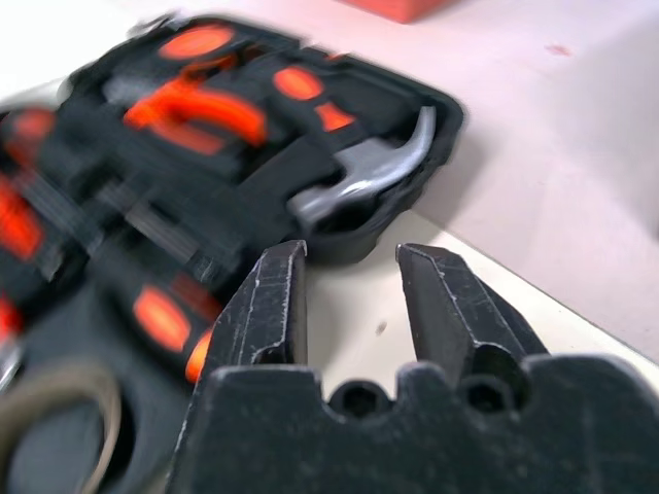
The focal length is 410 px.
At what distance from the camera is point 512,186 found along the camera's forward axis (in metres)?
0.250

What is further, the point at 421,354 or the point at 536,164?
the point at 536,164

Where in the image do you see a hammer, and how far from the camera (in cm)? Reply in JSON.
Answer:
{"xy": [371, 175], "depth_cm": 19.8}

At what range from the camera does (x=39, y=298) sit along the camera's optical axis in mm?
180

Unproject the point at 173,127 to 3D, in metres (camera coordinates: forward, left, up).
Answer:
(0.234, 0.088, 0.069)

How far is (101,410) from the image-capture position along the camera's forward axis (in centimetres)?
14.9

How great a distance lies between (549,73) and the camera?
0.340m

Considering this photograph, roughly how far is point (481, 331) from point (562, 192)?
21.9cm

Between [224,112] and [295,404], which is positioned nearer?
[295,404]

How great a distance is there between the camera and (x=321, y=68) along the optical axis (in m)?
0.256

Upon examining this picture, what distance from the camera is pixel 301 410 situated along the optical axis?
55 mm

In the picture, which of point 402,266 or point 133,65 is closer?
point 402,266

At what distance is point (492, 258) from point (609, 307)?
0.190 feet

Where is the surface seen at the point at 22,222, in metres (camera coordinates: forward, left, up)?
(0.203, 0.153, 0.011)

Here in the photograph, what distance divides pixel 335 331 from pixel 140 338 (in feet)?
0.273

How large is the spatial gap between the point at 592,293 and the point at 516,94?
188 mm

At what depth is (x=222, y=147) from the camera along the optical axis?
219mm

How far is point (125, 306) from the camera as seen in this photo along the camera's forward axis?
0.174 metres
